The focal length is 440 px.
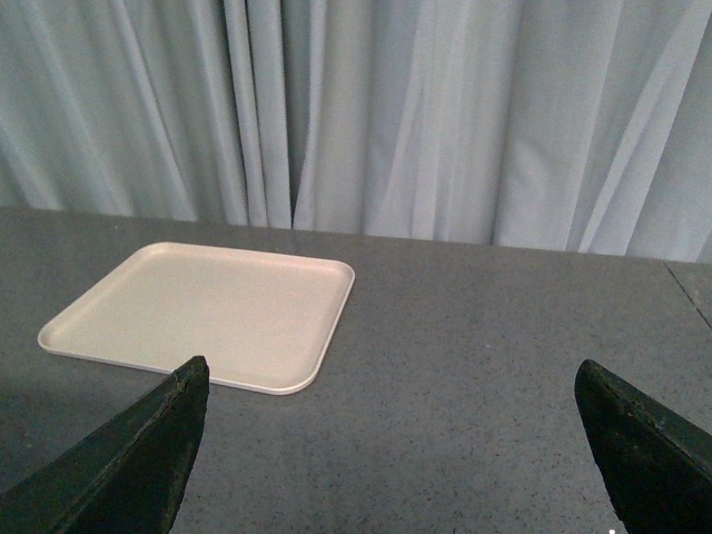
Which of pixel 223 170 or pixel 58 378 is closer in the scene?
pixel 58 378

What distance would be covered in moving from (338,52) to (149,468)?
1.819 ft

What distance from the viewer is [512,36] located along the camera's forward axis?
0.49 meters

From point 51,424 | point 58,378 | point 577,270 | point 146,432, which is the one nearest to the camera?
point 146,432

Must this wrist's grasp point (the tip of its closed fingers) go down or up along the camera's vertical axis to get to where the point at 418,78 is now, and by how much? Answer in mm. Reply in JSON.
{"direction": "up", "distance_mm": 246}

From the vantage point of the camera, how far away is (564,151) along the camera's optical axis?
51.7 centimetres

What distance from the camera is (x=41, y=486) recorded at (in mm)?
62

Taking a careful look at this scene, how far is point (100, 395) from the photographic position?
1.339ft

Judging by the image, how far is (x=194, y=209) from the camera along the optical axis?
28.35 inches

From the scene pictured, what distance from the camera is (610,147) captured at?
1.665 feet

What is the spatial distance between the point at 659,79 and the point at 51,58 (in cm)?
75.1

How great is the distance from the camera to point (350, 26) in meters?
0.52

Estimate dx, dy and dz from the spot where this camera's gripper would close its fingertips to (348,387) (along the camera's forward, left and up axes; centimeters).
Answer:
(31.2, 1.5, -8.5)

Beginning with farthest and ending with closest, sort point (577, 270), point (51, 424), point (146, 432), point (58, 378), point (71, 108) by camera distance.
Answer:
point (71, 108), point (577, 270), point (58, 378), point (51, 424), point (146, 432)

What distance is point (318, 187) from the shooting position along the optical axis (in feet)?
2.13

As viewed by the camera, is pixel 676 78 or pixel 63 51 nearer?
pixel 676 78

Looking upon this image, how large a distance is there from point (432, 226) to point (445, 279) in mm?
102

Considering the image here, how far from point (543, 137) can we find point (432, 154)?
0.13 metres

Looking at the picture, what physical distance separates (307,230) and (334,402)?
34.9cm

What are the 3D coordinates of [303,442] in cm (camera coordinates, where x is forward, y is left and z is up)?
(36.3, 4.4, -14.0)

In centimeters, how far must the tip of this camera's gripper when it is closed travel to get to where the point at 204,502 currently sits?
29.0

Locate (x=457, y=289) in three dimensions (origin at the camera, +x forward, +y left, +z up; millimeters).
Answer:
(546, -125, -21)

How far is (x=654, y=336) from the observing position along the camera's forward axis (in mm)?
468

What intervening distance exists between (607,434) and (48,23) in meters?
0.77

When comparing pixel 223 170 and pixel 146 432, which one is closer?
pixel 146 432

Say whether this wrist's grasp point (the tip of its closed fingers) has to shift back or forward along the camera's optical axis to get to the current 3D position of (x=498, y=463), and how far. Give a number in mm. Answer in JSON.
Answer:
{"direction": "forward", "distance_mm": 244}

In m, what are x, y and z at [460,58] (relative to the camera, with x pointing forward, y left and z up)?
(0.504, -0.119, 0.245)
